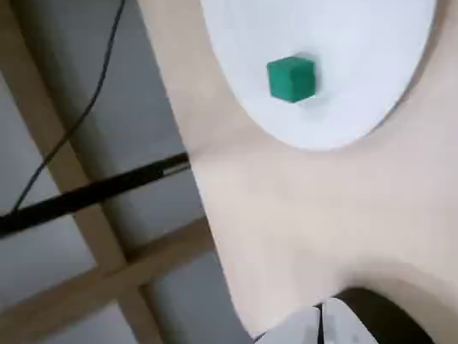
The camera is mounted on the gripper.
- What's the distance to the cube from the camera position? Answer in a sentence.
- In camera coordinates, the cube has a depth of 15.1 cm.
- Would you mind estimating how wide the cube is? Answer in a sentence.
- The span of the cube from edge to edge is 2.5 cm.
